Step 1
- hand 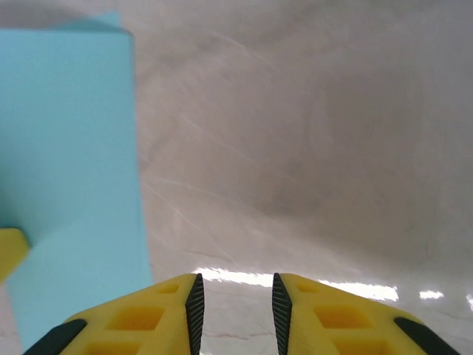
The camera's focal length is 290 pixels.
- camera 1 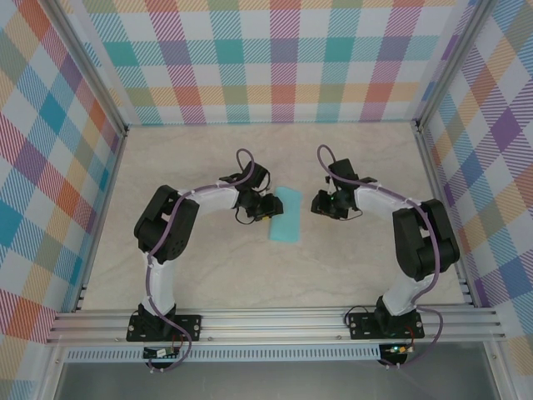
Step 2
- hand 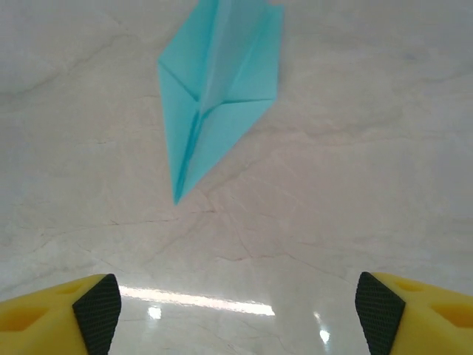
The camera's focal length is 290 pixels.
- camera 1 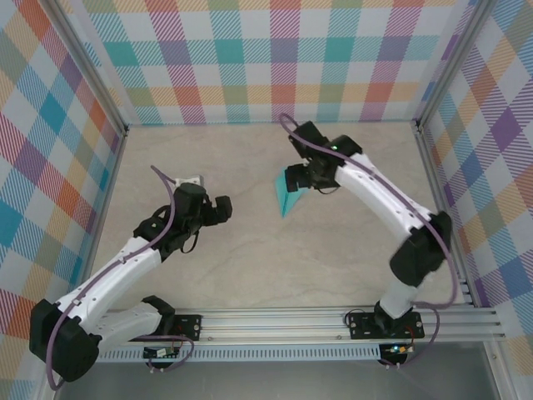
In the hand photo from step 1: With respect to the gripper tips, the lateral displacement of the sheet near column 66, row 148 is 8.7 centimetres to the left.
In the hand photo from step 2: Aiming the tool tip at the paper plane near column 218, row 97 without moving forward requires 1.6 centimetres to the left and 2.0 centimetres up.
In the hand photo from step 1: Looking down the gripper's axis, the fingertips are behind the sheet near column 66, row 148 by 7.1 centimetres.
